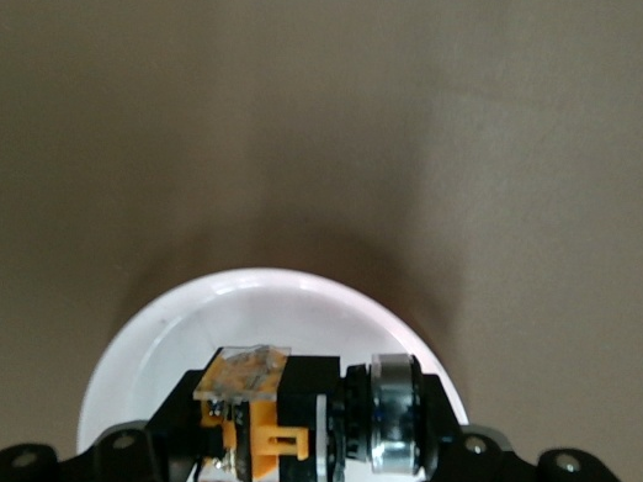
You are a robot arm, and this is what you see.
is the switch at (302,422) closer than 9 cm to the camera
nope
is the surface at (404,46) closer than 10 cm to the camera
nope
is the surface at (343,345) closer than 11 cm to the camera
nope
